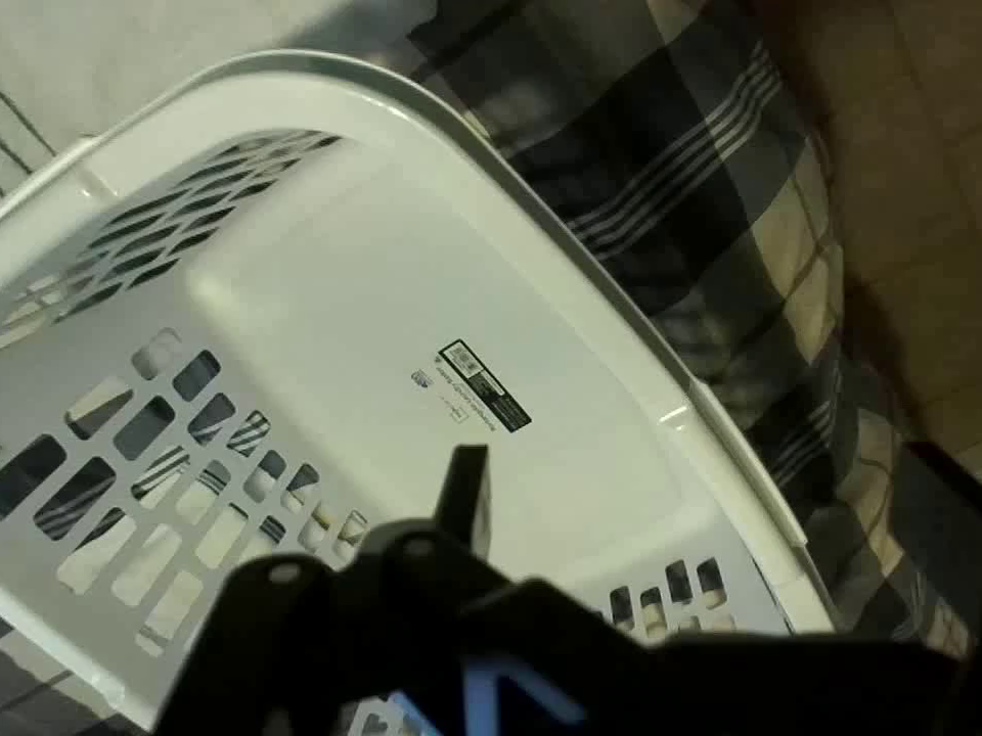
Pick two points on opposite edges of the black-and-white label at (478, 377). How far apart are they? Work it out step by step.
Real size ≈ 9.8 cm
Edge pixels: (449, 345), (522, 425)
Size in pixels = √((522 - 449)² + (425 - 345)²) = 108 px
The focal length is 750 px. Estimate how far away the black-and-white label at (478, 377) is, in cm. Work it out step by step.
Depth = focal length · real size / size in pixels = 750 · 9.8 / 108 = 68.1 cm
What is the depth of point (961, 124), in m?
1.27
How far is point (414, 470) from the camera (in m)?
0.69
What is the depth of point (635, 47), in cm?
52.9
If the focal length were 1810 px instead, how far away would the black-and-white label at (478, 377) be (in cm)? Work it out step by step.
Depth = focal length · real size / size in pixels = 1810 · 9.8 / 108 = 164.2 cm
